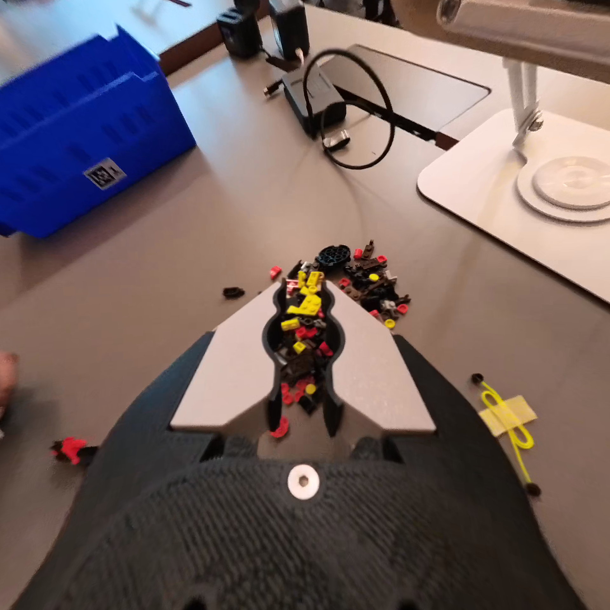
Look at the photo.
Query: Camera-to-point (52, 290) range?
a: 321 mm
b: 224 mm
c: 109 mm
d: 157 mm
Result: a: 321 mm
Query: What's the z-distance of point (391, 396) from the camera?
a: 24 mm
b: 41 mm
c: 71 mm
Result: c: 71 mm
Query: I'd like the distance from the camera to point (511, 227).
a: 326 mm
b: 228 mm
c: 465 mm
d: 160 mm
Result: b: 228 mm
